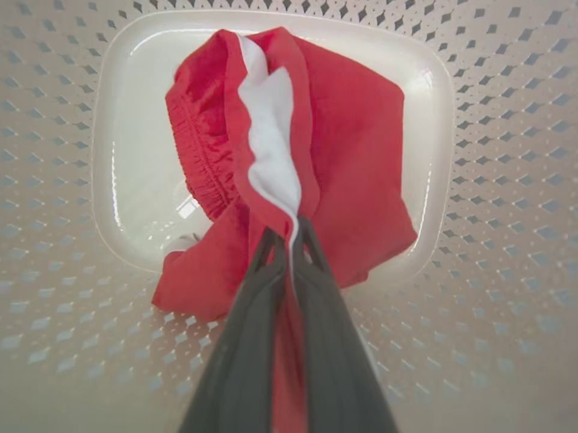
what is distance between the spot at 466,153 and the spot at 166,135
A. 139 millimeters
B. 213 millimeters
B
The spot at 179,331 or the spot at 466,153: which one is farther away from the camera?
A. the spot at 466,153
B. the spot at 179,331
A
Determine the additional camera distance of the spot at 166,135 over the spot at 542,228.
A. 162 millimeters
B. 81 millimeters
C. 58 millimeters
D. 115 millimeters
B
